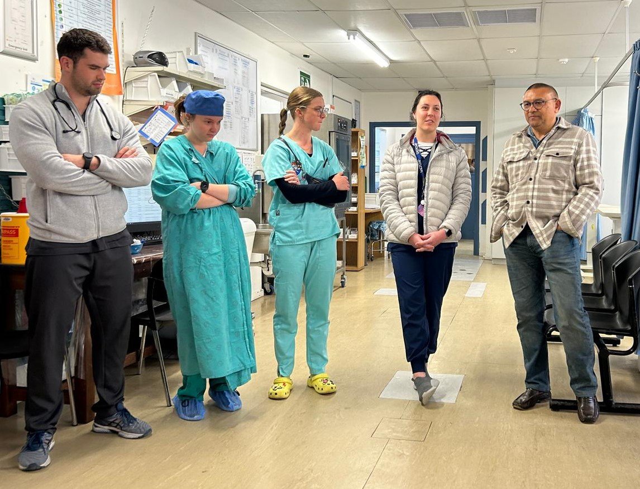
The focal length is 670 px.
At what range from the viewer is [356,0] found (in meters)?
5.42

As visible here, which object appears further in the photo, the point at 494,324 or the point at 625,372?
the point at 494,324

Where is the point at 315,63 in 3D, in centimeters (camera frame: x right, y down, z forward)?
(-6, -226, 836)

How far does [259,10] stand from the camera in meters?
5.70

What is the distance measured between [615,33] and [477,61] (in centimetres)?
190

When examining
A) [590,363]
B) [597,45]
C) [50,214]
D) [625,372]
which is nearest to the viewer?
[50,214]

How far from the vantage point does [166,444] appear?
274 cm

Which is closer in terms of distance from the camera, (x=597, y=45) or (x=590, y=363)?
(x=590, y=363)

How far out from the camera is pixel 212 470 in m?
2.46

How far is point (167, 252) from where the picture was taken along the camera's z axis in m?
3.01

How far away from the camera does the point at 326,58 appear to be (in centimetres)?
802

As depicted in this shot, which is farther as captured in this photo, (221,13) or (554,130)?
(221,13)

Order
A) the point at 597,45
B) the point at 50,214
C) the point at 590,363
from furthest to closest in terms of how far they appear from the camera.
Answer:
the point at 597,45 > the point at 590,363 > the point at 50,214

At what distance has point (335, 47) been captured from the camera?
7.32 m

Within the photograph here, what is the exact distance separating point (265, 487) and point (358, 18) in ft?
15.5

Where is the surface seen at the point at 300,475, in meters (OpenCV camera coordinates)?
(-0.07, 0.84, 2.41)

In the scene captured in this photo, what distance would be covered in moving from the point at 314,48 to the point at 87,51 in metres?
5.10

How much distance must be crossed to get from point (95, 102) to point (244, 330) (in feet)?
3.87

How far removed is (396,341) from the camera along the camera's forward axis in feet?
14.8

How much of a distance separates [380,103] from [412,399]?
27.2 feet

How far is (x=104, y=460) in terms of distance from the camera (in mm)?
2562

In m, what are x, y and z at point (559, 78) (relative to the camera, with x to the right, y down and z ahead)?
(3.34, -2.32, 9.34)

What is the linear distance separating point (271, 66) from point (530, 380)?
4.91m
